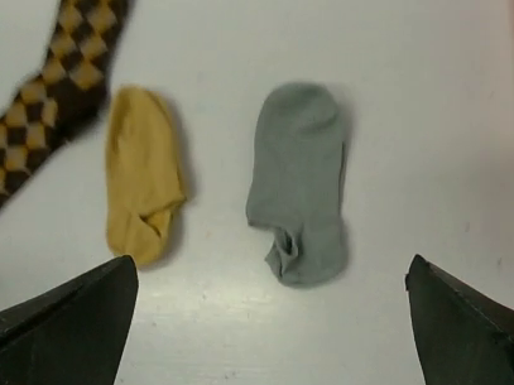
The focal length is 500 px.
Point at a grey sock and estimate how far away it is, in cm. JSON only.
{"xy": [293, 200], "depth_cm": 41.6}
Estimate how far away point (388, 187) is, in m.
0.408
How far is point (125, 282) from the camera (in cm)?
13.7
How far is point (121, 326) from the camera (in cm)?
13.3
